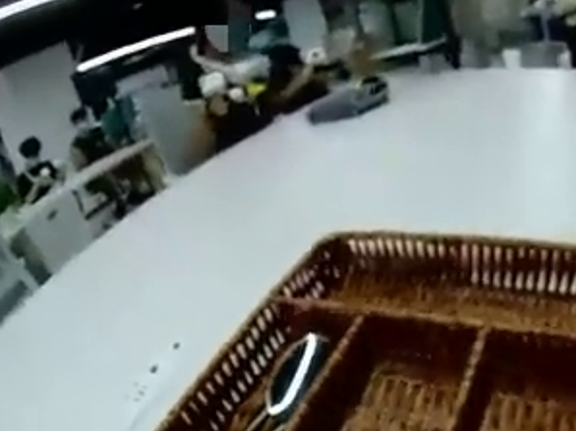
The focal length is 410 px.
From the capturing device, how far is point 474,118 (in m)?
0.791

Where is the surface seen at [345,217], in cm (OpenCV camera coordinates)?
(7.1, 0.2, 51.0)

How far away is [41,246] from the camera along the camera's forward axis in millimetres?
1835

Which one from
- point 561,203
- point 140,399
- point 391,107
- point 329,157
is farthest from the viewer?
point 391,107

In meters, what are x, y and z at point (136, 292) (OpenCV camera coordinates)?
(-0.208, 0.094, 0.526)

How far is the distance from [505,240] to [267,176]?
558 mm

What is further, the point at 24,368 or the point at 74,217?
the point at 74,217

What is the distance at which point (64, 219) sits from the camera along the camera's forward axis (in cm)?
199.4

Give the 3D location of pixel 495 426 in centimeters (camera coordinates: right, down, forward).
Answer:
(11.7, 11.5, 18.7)

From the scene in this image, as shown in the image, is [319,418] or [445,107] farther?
[445,107]

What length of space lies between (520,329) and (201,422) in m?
0.211

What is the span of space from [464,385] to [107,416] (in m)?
0.308

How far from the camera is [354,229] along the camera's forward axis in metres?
0.475

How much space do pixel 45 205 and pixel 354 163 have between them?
1840 millimetres

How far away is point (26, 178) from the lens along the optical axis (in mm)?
2348

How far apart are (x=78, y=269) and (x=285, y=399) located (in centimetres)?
65.9

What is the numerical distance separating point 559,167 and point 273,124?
1008mm

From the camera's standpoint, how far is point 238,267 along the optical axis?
48.1 cm

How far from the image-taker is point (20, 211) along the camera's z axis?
203.0 centimetres

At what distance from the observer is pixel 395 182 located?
22.26 inches

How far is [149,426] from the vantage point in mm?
289

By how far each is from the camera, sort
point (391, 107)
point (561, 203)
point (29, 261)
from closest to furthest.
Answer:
point (561, 203)
point (391, 107)
point (29, 261)

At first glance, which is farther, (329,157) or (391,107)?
(391,107)
